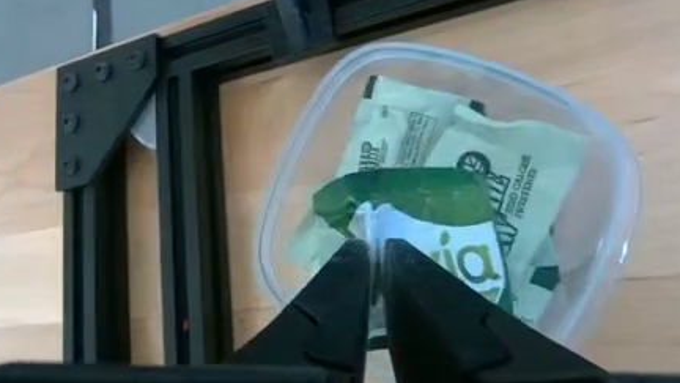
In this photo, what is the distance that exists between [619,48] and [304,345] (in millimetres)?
159

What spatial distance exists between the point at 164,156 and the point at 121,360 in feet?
0.297

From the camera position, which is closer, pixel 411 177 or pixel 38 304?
pixel 411 177

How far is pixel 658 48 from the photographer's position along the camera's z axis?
16.6 centimetres

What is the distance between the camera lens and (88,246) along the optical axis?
0.218 metres

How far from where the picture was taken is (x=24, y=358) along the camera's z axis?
250 mm

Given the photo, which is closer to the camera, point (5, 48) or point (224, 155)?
point (224, 155)

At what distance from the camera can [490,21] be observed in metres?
0.186

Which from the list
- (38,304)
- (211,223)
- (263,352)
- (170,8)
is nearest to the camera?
(263,352)

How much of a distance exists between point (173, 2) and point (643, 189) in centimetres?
133.1

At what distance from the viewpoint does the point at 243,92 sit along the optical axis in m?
0.220

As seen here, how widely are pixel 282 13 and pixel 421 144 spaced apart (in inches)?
3.17

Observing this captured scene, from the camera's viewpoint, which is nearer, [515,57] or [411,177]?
[411,177]

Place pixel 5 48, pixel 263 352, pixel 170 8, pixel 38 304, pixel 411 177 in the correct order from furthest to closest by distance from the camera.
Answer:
pixel 5 48 > pixel 170 8 > pixel 38 304 > pixel 411 177 > pixel 263 352

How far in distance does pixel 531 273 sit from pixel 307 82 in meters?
0.121

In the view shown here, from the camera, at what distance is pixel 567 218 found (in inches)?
6.34

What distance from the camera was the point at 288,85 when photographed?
213 millimetres

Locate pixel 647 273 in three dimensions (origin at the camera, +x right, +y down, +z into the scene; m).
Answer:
(0.093, 0.025, 0.160)

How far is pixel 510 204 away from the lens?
12.8 centimetres

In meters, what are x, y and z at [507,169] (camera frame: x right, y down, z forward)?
(0.042, -0.006, 0.129)

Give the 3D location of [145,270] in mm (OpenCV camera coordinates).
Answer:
(-88, 35, 226)

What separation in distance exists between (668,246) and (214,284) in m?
0.157

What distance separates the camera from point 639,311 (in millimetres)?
160
